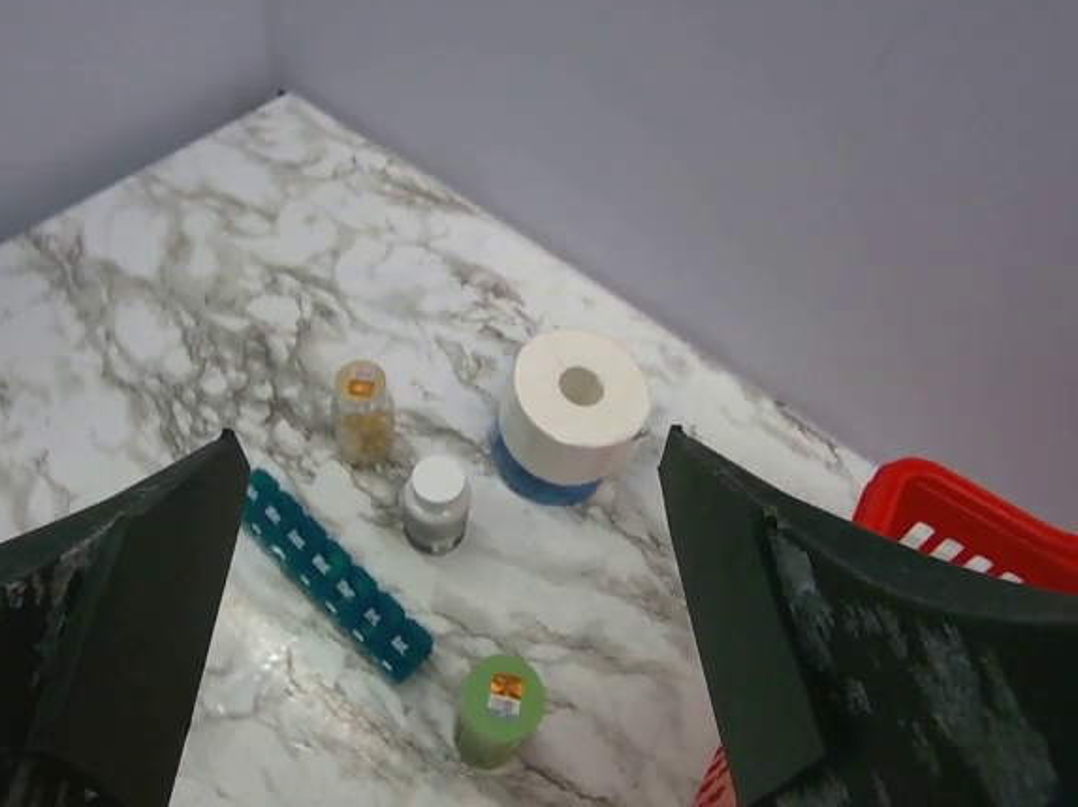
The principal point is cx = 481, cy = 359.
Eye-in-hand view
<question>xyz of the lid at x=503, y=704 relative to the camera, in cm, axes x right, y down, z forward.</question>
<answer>(1.3, 20.0, 42.7)</answer>
